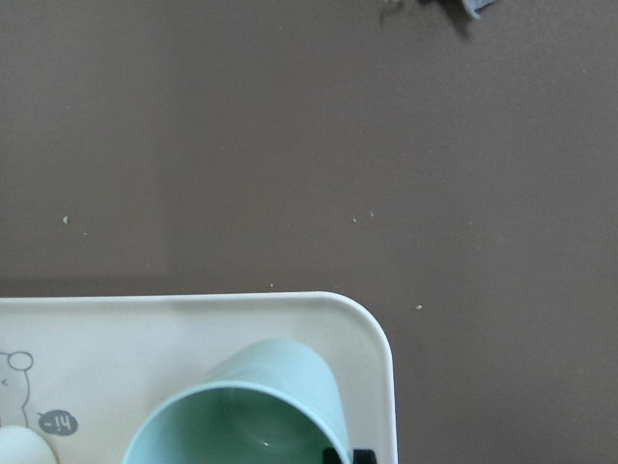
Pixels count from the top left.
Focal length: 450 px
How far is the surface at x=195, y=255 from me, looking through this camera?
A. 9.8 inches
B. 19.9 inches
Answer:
A
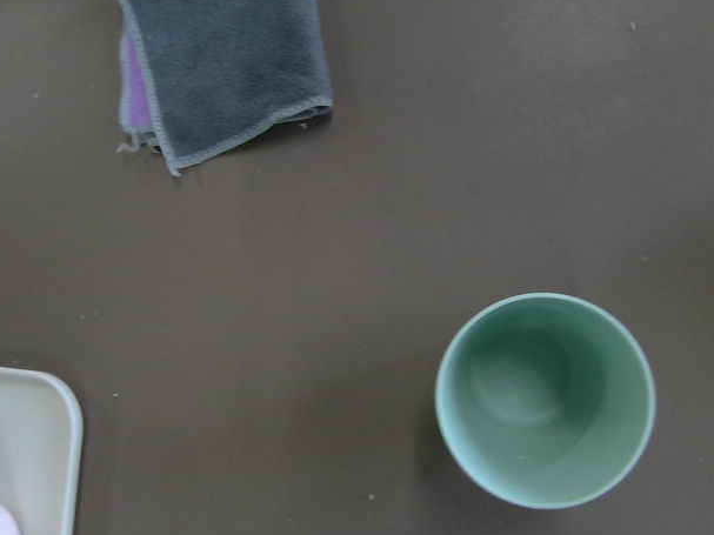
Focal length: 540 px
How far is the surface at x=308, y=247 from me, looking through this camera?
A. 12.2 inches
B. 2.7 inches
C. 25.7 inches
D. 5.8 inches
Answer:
A
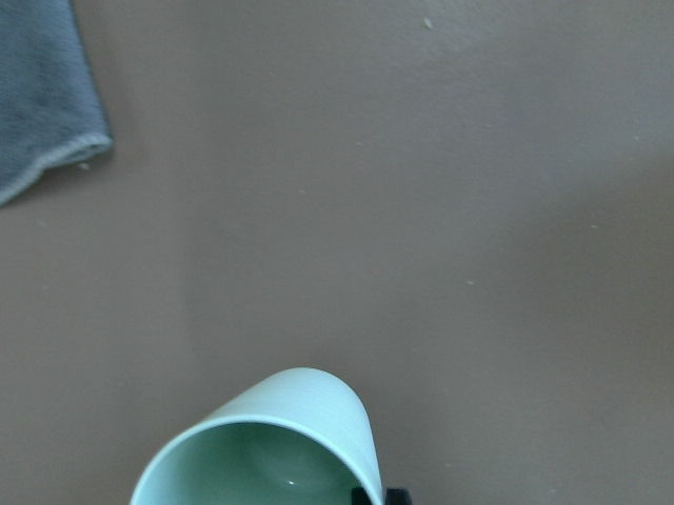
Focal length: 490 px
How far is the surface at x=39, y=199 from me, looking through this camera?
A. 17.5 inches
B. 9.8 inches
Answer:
B
